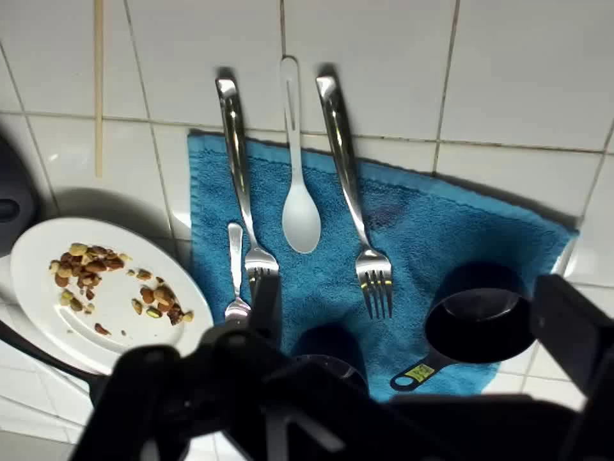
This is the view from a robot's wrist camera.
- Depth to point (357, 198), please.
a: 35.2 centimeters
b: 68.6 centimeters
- a
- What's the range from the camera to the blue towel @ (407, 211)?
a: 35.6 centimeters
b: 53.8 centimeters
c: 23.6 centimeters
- a
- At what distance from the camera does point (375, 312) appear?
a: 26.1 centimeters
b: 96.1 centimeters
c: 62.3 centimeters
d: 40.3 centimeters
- d
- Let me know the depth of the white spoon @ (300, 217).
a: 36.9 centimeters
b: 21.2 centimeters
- a
